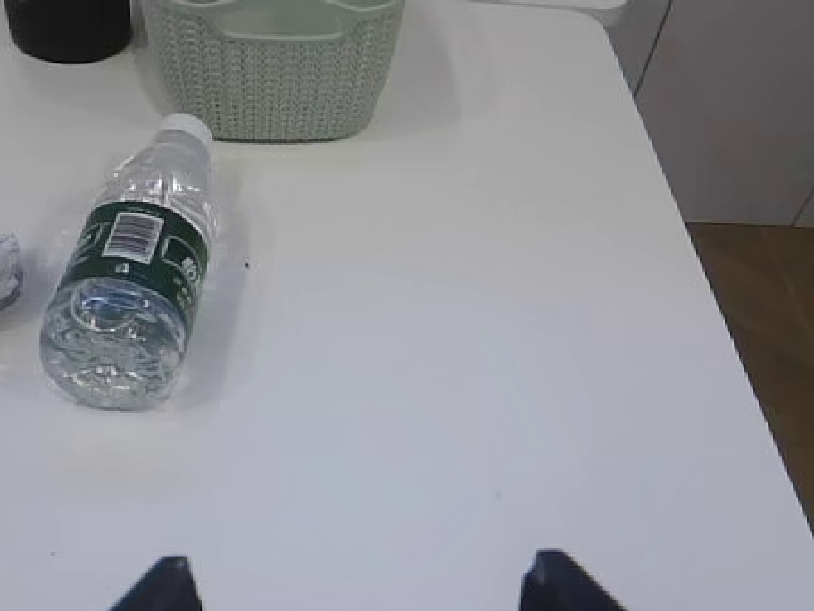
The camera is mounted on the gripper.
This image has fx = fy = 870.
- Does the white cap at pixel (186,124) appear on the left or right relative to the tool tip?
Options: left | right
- left
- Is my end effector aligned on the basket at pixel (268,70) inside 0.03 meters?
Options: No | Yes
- No
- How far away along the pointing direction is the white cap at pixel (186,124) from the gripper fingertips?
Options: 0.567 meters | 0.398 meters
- 0.398 meters
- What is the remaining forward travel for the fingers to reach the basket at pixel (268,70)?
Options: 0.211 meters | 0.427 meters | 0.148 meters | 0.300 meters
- 0.427 meters
